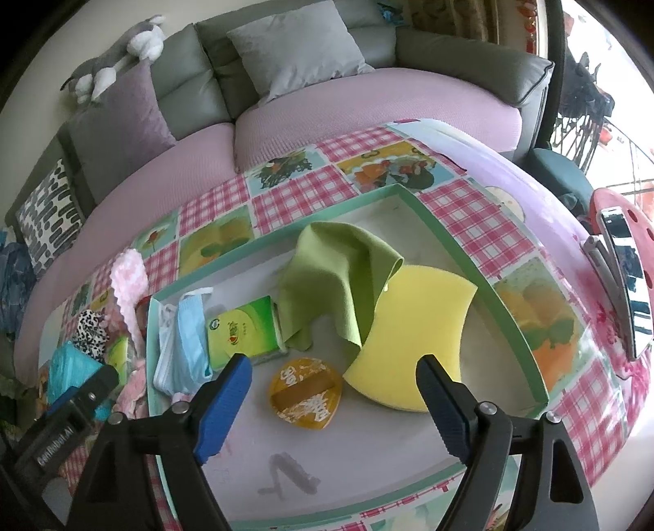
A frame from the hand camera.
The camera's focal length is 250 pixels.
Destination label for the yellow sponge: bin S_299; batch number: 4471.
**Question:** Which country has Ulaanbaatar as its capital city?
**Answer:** Mongolia

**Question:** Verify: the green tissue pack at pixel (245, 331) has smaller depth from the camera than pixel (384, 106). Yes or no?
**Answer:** Yes

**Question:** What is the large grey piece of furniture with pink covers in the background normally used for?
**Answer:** Sitting

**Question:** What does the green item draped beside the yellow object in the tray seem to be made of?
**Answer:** Soft fabric

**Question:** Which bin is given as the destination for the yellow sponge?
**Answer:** The yellow sponge should go to bin S_299.

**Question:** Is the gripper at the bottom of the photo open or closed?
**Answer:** Open

